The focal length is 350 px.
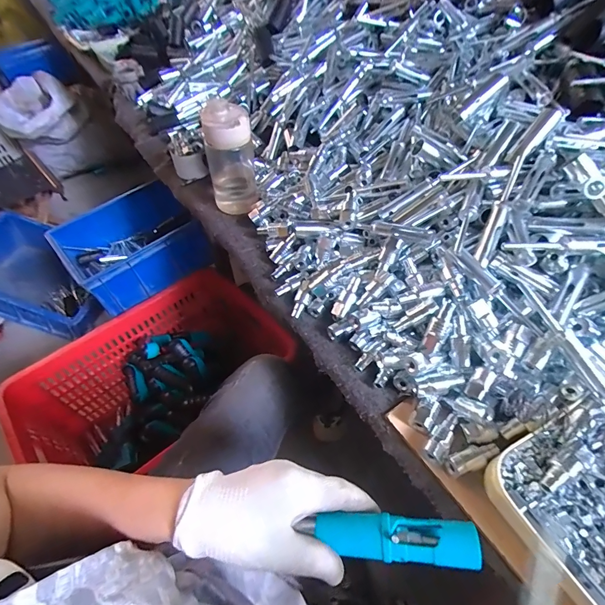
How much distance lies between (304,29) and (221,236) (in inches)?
17.75

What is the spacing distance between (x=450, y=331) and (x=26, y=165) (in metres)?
1.749

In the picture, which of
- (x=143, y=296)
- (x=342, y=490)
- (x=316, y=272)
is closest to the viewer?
(x=342, y=490)

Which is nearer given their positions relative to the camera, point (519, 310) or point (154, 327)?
point (519, 310)

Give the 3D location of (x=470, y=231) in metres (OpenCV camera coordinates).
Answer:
(0.199, -0.084, 0.410)

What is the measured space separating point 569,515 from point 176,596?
305 millimetres

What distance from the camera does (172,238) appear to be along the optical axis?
32.77 inches

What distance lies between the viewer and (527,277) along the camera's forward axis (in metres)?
0.362

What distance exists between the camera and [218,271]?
97.5cm

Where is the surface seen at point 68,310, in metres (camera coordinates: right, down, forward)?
(-0.865, 0.028, 1.280)

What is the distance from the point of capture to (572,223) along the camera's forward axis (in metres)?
0.360

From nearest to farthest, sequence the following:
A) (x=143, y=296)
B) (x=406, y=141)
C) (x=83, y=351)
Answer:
1. (x=406, y=141)
2. (x=83, y=351)
3. (x=143, y=296)

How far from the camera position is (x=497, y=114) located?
1.437 feet

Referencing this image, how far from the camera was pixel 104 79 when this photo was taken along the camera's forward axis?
1.024m

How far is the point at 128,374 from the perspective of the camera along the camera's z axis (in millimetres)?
855

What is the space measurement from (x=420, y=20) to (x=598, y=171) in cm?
38.6

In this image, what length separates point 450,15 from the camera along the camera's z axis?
54.3 centimetres

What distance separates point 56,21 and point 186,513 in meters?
2.316

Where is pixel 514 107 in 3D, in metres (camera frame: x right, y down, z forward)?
(0.269, -0.248, 0.440)

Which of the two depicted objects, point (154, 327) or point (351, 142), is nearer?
point (351, 142)

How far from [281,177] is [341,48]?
250mm

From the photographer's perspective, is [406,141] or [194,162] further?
[194,162]

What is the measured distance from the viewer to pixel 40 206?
1.395 metres
